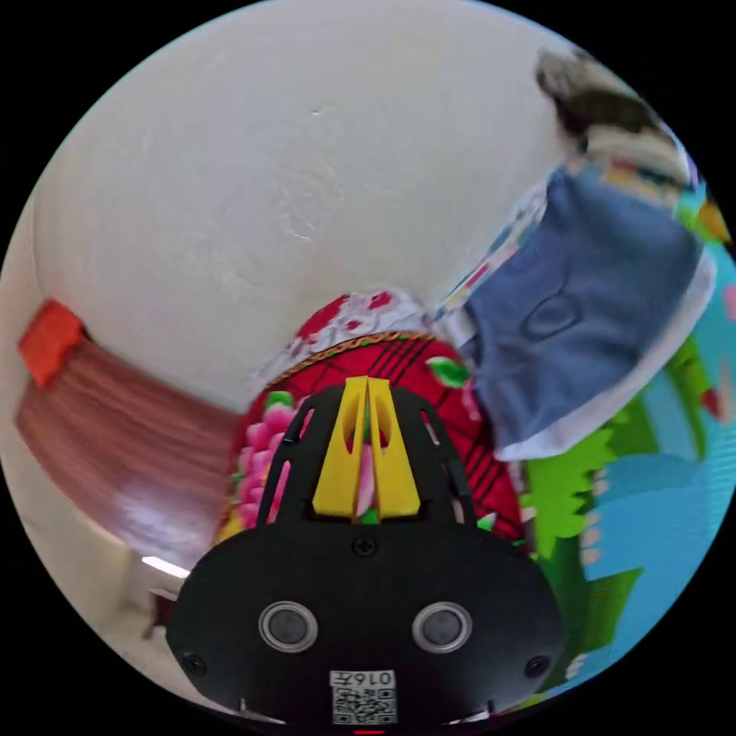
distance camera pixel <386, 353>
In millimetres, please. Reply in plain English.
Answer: Pixel <386, 353> lies at roughly 348 millimetres from the camera.
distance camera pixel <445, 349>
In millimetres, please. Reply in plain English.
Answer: Pixel <445, 349> lies at roughly 338 millimetres from the camera.
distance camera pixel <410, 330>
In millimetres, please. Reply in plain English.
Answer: Pixel <410, 330> lies at roughly 371 millimetres from the camera.
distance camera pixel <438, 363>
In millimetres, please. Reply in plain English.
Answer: Pixel <438, 363> lies at roughly 321 millimetres from the camera.
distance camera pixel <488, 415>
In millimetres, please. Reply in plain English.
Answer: Pixel <488, 415> lies at roughly 268 millimetres from the camera.
